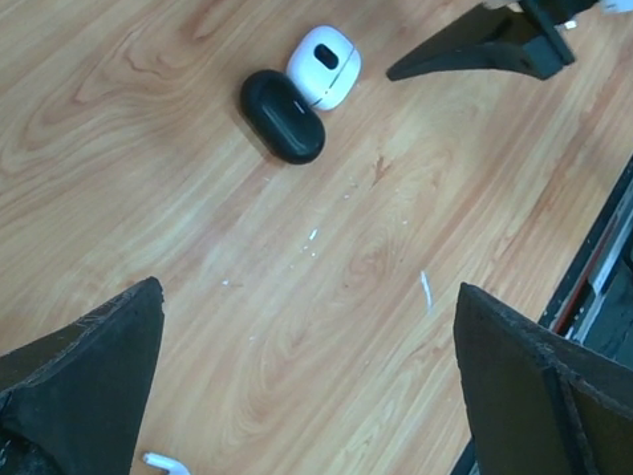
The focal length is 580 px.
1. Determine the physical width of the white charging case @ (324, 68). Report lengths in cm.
4.6 cm
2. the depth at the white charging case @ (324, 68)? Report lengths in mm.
379 mm
